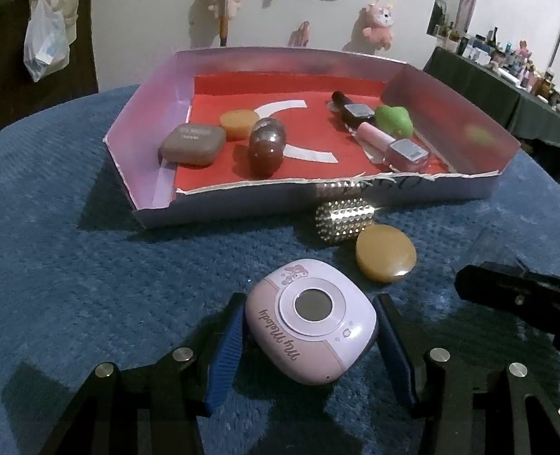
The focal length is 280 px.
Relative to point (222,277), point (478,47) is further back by 90.6 cm.
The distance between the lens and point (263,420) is 10.2 cm.
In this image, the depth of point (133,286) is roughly 14.2 cm.
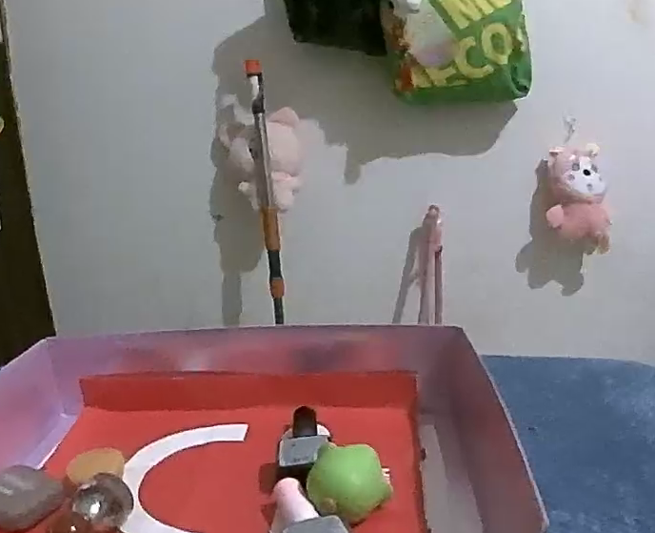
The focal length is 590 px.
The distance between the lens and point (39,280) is 151.7 cm.
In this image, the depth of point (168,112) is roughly 142.8 cm.
